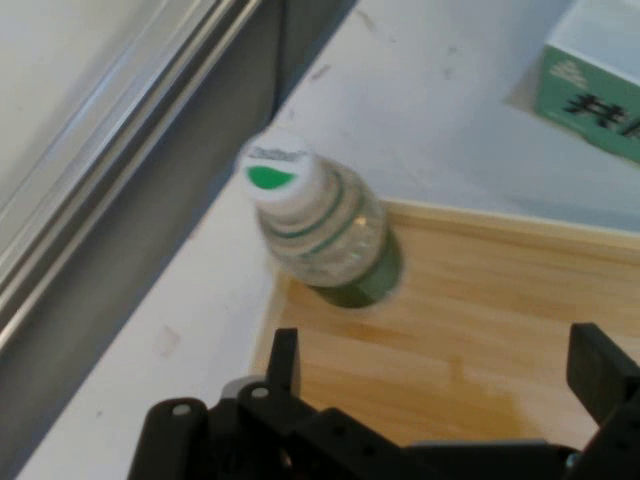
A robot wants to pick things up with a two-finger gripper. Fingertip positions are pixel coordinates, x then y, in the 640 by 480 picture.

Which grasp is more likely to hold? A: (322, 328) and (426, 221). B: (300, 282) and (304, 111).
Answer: B

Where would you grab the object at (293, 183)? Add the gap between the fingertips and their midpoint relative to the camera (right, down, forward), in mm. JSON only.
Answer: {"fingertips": [[255, 250], [356, 154]], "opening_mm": 61, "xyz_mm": [-7, -16, 265]}

